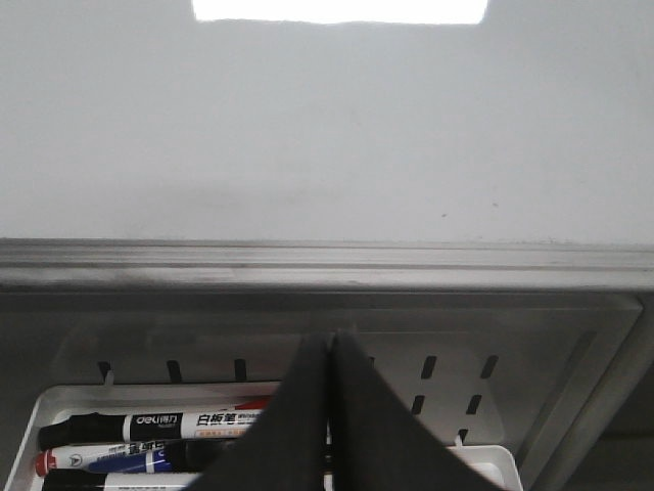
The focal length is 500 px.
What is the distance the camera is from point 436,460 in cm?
6.6

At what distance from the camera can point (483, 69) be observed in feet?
0.72

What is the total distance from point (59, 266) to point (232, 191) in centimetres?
7.1

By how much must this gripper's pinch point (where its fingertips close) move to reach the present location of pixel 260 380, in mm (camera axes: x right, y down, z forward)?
(-47, 63, 210)

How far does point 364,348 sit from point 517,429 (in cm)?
15.8

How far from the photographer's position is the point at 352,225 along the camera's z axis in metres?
0.20

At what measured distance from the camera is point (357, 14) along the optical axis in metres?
0.22

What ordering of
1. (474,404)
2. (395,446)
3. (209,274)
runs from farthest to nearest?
1. (474,404)
2. (209,274)
3. (395,446)

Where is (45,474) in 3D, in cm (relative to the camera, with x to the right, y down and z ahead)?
(-16.0, 13.4, 28.1)

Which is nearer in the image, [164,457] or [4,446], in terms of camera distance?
[164,457]

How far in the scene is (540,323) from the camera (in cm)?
28.7

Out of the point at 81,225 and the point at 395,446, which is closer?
the point at 395,446

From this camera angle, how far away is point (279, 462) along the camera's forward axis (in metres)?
0.07

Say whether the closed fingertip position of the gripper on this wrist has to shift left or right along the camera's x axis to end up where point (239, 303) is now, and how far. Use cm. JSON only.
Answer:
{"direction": "left", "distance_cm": 3.8}

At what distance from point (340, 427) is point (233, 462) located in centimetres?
2.6

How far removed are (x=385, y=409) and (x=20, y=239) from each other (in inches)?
6.85

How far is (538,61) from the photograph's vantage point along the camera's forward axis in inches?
8.75

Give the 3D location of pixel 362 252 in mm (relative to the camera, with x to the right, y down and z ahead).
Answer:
(13, 7, 203)

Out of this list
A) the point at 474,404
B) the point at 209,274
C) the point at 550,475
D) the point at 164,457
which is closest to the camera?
the point at 209,274

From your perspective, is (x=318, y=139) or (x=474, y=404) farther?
(x=474, y=404)

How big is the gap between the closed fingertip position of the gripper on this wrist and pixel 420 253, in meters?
0.10

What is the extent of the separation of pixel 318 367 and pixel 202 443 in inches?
9.20

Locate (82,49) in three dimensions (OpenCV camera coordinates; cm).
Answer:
(-10.1, -7.5, 20.5)

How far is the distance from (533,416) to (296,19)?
31.2 cm

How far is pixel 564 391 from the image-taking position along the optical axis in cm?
34.2

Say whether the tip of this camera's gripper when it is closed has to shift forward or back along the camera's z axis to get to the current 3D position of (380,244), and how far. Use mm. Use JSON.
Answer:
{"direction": "forward", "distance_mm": 87}

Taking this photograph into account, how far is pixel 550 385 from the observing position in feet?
1.11
